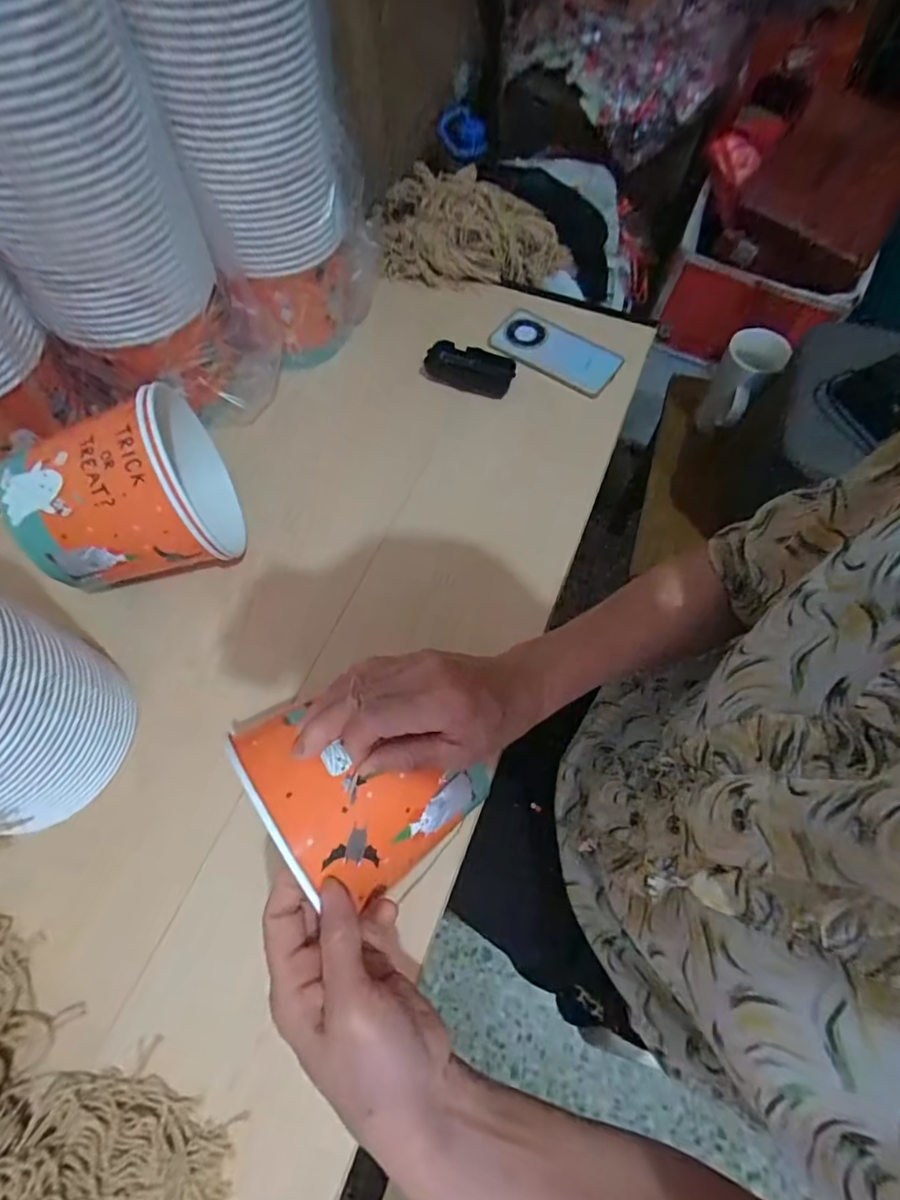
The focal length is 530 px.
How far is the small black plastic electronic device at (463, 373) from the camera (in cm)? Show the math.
Opposite edges: (423, 358), (512, 381)
Actual span ≈ 11.4 cm
Span in the image = √((512 − 423)² + (381 − 358)²) = 92 px
Depth = focal length × actual span / span in the image = 530 × 11.4 / 92 = 65.7 cm
